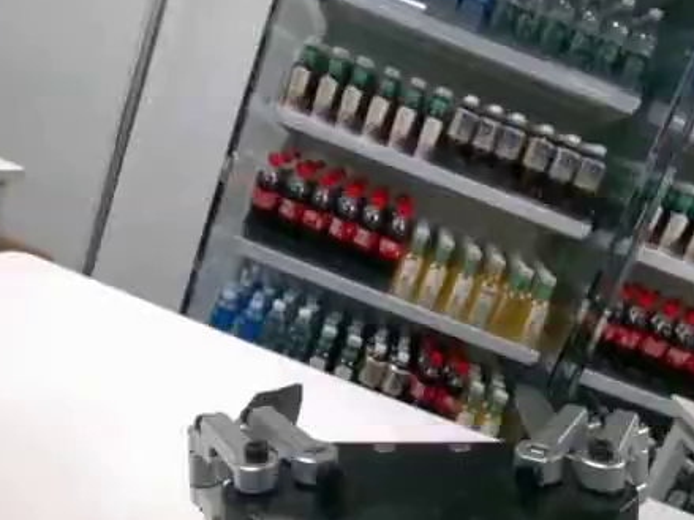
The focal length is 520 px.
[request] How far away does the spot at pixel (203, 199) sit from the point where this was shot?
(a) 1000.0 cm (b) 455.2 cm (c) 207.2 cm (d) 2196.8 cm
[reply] (c)
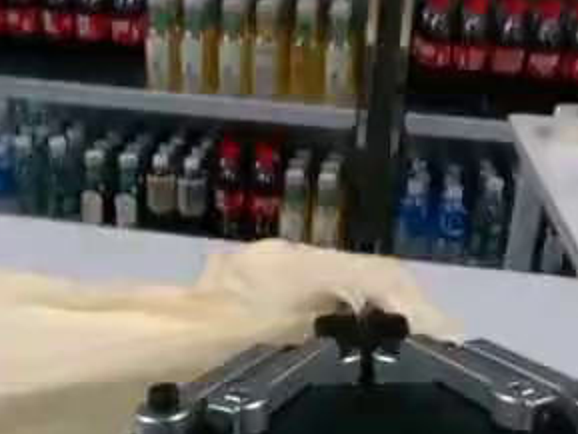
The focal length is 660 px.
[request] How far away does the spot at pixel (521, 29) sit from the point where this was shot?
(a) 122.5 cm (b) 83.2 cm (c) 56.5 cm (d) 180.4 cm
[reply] (a)
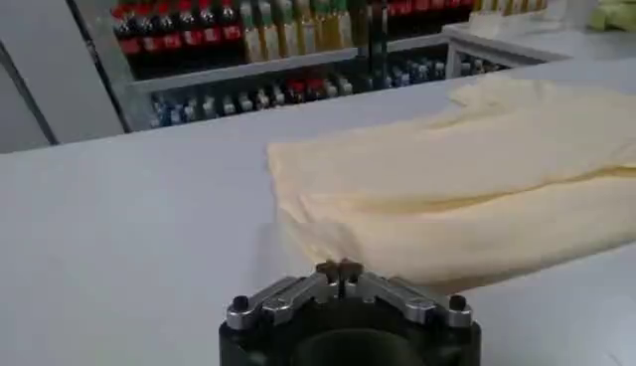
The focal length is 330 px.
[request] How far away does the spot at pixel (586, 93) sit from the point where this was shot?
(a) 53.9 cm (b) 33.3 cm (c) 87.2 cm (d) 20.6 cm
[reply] (a)
